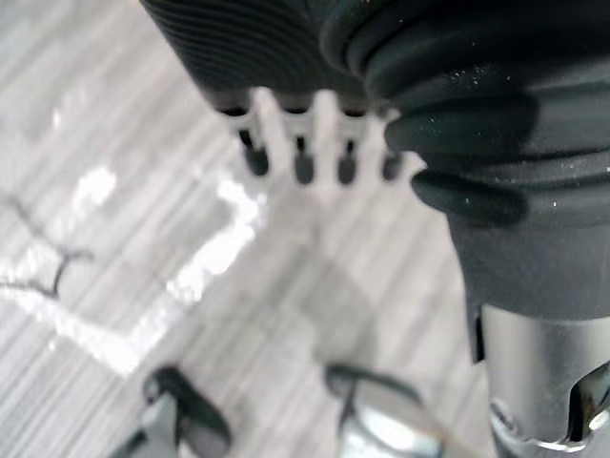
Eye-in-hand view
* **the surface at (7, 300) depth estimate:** 546 millimeters
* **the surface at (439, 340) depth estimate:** 550 millimeters
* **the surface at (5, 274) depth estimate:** 555 millimeters
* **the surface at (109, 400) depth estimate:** 516 millimeters
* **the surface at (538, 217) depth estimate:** 57 millimeters
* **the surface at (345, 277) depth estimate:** 567 millimeters
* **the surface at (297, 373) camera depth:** 534 millimeters
